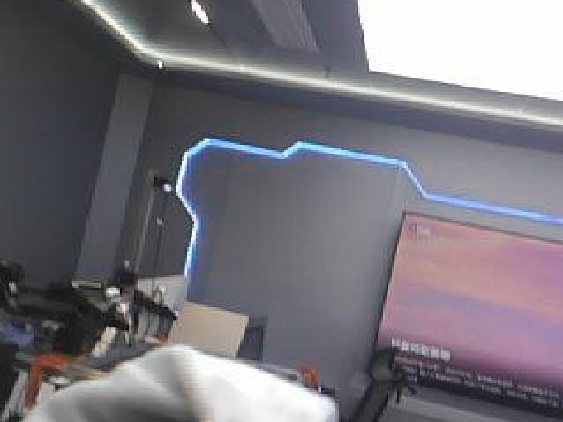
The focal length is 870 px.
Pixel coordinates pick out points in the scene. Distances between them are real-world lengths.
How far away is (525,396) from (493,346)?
30.7 cm

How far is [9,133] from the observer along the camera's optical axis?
425.1 centimetres

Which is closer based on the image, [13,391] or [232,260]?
[13,391]

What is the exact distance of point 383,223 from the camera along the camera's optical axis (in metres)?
5.053

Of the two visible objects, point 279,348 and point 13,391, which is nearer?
point 13,391

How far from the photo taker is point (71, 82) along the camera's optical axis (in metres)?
4.796

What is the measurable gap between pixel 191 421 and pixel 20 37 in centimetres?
435.4

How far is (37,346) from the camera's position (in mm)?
2663

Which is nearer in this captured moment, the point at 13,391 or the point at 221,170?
the point at 13,391

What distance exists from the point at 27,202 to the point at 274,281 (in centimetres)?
149.0

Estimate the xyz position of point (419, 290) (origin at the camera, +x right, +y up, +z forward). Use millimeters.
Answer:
(775, -450, 4946)

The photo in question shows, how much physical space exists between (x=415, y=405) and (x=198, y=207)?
172.6 cm

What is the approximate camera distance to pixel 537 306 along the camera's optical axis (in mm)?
4820

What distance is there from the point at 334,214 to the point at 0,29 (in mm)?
2127

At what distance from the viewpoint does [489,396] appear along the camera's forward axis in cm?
480.1

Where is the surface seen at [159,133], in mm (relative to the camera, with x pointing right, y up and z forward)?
(-752, 479, 5363)

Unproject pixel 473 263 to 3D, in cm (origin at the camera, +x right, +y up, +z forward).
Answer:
(106.9, -29.7, 491.5)

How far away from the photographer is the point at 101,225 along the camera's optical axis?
17.528 feet

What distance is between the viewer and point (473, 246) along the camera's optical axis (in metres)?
4.930

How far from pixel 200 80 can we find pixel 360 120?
979mm

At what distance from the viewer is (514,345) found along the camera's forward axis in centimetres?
481.3
